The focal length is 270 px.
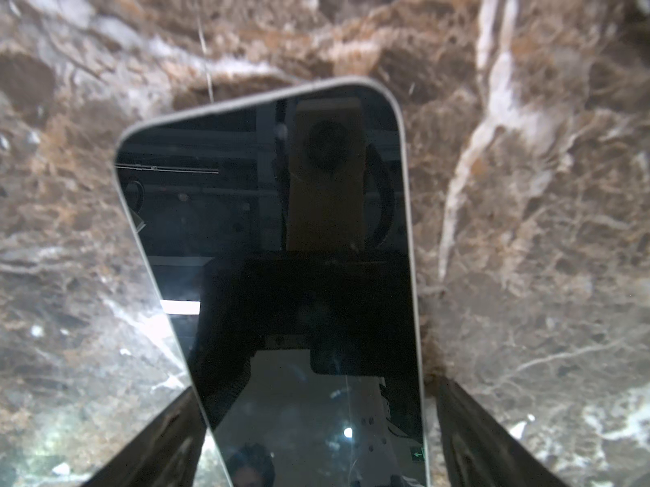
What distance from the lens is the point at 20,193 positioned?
0.251 ft

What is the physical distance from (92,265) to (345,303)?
3.06 inches

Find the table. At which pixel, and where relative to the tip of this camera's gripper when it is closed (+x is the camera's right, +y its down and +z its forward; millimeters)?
(565, 253), offset (75, -47, -12)

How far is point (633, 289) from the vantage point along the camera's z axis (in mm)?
86

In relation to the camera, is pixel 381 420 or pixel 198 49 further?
pixel 381 420

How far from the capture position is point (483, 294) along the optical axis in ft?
0.283

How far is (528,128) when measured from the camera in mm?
73

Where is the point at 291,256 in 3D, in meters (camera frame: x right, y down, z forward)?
(-0.009, 0.003, 0.072)

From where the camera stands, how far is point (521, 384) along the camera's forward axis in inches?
3.78

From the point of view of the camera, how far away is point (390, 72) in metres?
0.069

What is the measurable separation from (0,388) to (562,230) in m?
0.191

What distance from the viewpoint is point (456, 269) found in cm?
8.4

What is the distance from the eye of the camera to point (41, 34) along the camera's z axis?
0.217 ft

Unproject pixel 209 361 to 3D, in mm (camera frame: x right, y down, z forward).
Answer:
(-35, 33, 82)

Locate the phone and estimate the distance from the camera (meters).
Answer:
[269, 253], 0.072 meters

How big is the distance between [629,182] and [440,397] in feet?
0.264

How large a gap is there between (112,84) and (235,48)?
0.109ft
